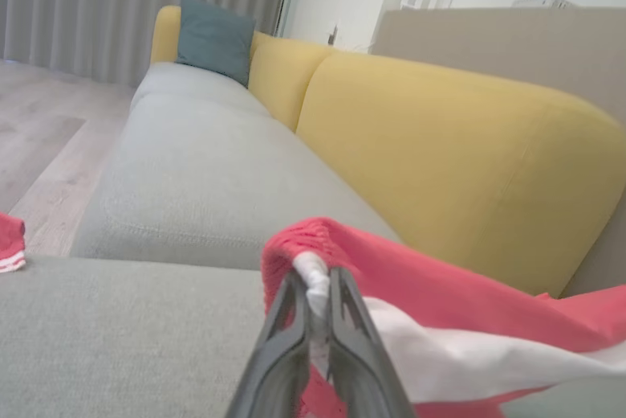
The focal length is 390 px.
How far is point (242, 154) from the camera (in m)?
0.86
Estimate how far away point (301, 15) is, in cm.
274.9
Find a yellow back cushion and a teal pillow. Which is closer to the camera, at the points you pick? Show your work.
Yellow back cushion: at (481, 157), depth ≈ 67.4 cm
Teal pillow: at (214, 40), depth ≈ 240.7 cm
Compare the depths: 67.4 < 240.7
Closer to the camera: yellow back cushion
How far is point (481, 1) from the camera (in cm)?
154.9
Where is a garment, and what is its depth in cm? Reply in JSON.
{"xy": [485, 343], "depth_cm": 12.3}
